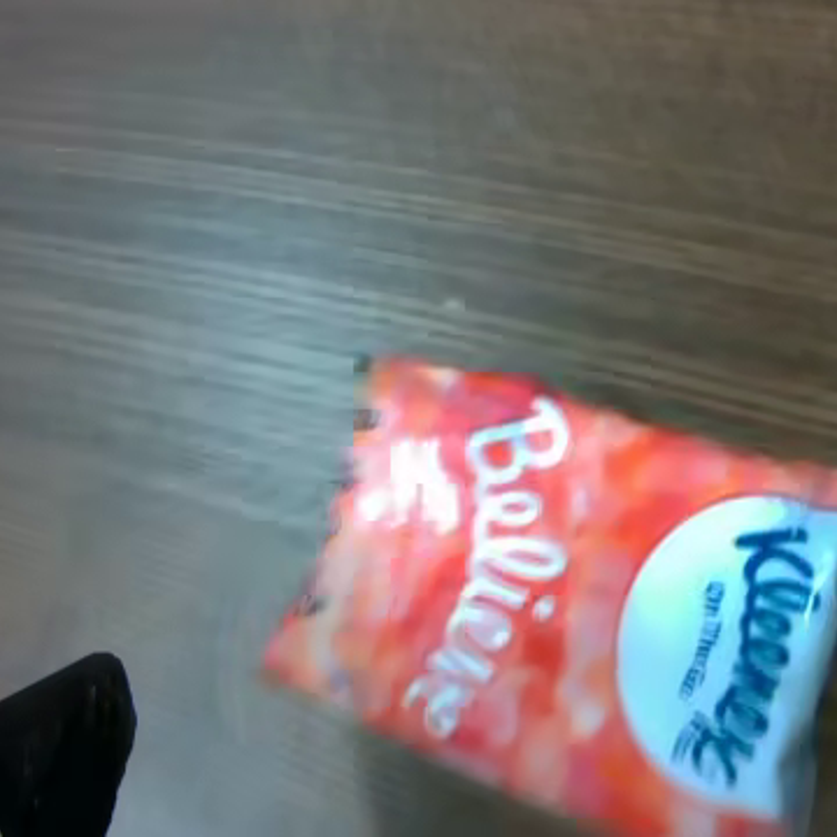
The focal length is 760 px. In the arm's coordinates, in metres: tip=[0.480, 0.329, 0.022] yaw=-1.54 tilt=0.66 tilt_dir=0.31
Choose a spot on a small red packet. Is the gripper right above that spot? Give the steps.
Small red packet: pixel (566, 614)
Going straight down, the gripper lands at: (494, 693)
Gap right in the image ≈ 0.010 m
Gap up in the image ≈ 0.010 m
Image right, in the arm's axes = (cos(yaw), sin(yaw)) = (cos(-1.54), sin(-1.54)) = (0.031, -1.000)
Image up, in the arm's axes = (-sin(yaw), cos(yaw)) = (1.000, 0.031)
Move = gap right × image right + gap up × image up = 0.010 × (0.031, -1.000) + 0.010 × (1.000, 0.031) = (0.010, -0.010) m
New position = tip + move = (0.480, 0.329) + (0.010, -0.010) = (0.490, 0.319) m
Distance to move = √(0.010² + (-0.010)²) = 0.014 m
Lined up (within 0.02 m)? 0.014 < 0.02, so yes
